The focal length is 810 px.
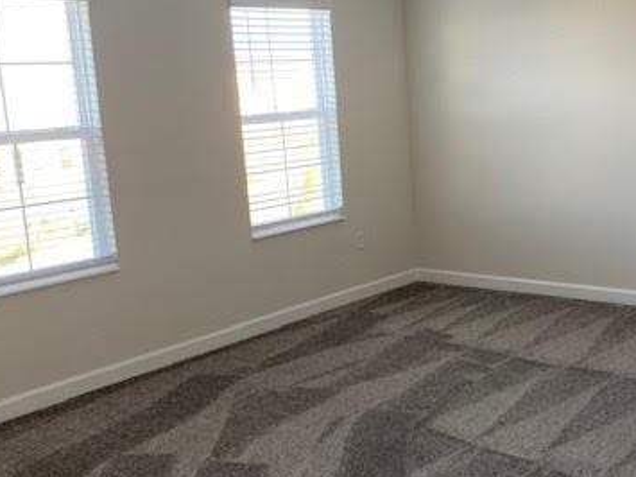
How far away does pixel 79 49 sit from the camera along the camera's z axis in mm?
4126

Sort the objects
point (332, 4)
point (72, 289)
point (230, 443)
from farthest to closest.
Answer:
1. point (332, 4)
2. point (72, 289)
3. point (230, 443)

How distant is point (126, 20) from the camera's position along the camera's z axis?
13.9ft

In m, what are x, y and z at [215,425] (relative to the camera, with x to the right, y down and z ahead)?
(-0.45, 0.84, 3.66)

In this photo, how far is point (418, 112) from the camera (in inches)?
230

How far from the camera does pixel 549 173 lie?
5220 mm

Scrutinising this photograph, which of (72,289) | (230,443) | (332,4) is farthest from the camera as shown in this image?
(332,4)

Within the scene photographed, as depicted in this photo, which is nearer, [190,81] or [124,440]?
[124,440]

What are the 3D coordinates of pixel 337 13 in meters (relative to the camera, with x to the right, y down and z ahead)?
(0.13, -1.46, 5.30)

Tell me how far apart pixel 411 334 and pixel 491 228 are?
125 centimetres

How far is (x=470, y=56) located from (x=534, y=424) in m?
2.91

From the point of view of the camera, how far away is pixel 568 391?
12.1 ft

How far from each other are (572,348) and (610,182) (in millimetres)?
1235

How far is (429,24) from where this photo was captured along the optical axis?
18.5 feet

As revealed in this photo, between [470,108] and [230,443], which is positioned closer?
[230,443]

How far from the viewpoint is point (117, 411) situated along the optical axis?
12.9 feet

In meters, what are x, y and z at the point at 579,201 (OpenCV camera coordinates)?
(1.68, -0.24, 5.11)

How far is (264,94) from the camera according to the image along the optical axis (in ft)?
16.3

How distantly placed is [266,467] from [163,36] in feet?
7.80

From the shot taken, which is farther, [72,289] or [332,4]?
[332,4]

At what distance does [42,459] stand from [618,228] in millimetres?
3516

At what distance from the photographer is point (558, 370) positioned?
3.98 m

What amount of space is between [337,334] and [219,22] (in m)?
1.92
